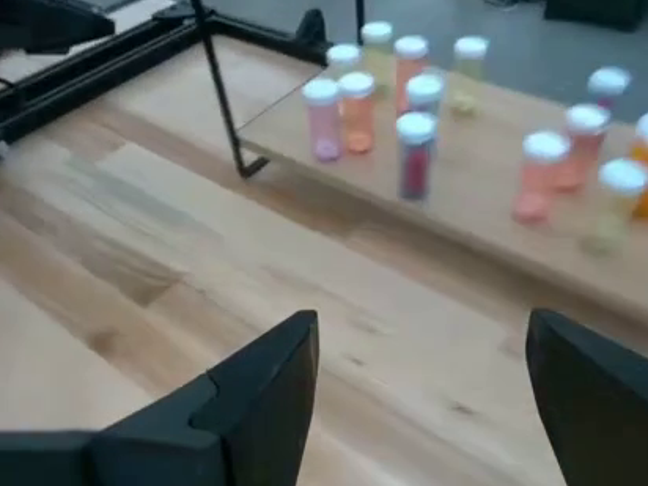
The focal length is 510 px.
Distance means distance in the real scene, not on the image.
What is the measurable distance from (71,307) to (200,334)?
105 mm

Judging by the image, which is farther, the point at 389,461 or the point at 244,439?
the point at 389,461

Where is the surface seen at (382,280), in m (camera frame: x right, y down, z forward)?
(0.046, 0.029, 0.401)

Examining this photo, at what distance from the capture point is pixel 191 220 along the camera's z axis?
461 millimetres

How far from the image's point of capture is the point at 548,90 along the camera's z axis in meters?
2.02

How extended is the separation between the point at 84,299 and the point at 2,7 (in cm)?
20.8

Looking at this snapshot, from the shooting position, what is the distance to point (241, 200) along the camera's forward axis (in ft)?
1.56

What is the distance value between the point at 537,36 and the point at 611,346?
102.92 inches

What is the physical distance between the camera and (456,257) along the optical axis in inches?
16.23

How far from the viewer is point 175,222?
460mm

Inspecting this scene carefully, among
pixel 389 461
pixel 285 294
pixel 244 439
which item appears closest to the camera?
pixel 244 439

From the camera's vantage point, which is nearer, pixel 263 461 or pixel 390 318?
pixel 263 461

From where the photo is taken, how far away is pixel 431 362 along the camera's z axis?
1.150 ft

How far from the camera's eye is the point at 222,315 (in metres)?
0.39

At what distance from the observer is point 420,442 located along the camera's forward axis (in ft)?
1.03

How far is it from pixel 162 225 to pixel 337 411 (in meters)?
0.23

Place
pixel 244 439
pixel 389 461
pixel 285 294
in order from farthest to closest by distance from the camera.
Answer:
pixel 285 294 > pixel 389 461 > pixel 244 439

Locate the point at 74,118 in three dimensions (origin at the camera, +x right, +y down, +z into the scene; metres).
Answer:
(-0.268, -0.134, 0.582)

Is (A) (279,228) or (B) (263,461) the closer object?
(B) (263,461)

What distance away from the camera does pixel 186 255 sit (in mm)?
433

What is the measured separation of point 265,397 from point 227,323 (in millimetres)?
318

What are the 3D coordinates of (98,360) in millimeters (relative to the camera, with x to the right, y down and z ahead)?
(-154, 81, 370)
